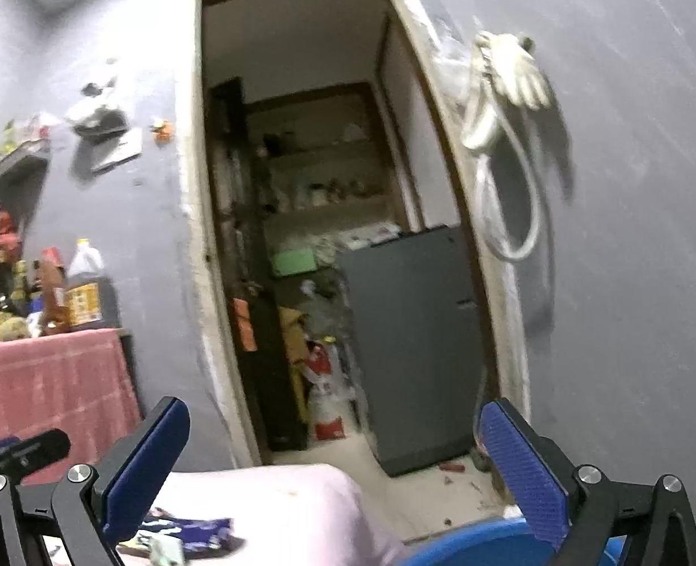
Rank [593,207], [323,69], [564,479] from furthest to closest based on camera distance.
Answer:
[323,69] → [593,207] → [564,479]

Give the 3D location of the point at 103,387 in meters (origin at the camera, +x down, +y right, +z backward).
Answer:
(0.218, -0.519, -0.577)

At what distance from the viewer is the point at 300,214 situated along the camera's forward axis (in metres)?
2.09

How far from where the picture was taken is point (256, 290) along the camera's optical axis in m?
1.60

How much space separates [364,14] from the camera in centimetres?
140.9

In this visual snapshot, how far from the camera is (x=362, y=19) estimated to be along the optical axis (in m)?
1.45

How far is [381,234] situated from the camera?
210.9cm

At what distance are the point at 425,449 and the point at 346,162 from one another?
1721 millimetres

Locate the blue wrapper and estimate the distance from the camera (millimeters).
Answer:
(188, 534), 232 millimeters

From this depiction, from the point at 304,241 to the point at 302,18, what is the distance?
1302 mm

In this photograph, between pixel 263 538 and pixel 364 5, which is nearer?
pixel 263 538

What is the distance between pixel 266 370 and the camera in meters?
1.59

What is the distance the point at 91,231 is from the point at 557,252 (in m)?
1.21

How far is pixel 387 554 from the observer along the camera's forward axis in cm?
35.0

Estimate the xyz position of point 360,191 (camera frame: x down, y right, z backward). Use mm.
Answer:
(-569, 83, -2111)

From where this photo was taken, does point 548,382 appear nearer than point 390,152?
Yes

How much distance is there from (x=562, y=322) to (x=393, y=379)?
606 millimetres

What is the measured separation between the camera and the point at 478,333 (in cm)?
118.3
